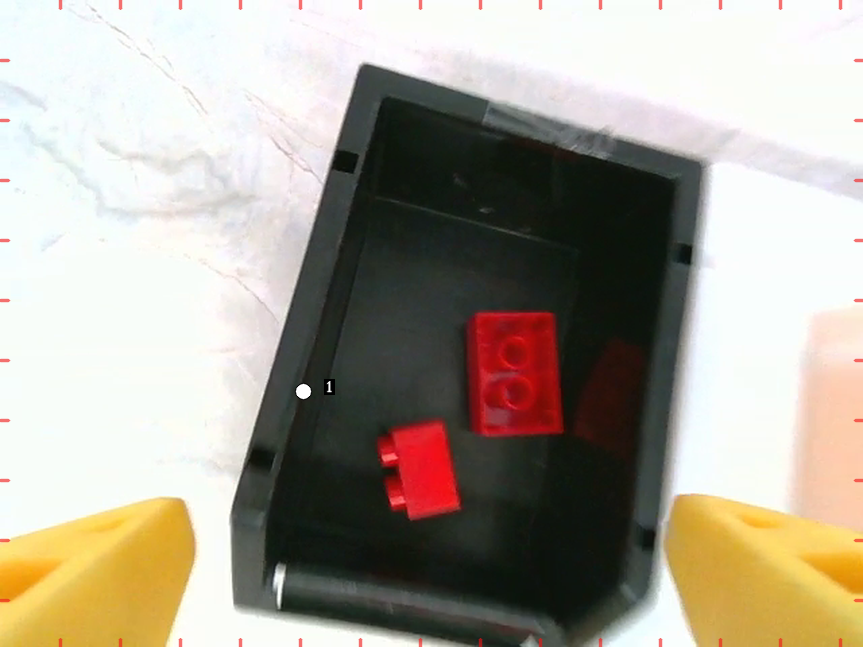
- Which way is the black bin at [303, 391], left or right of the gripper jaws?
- Left
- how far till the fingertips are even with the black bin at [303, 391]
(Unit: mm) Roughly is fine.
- About 64 mm
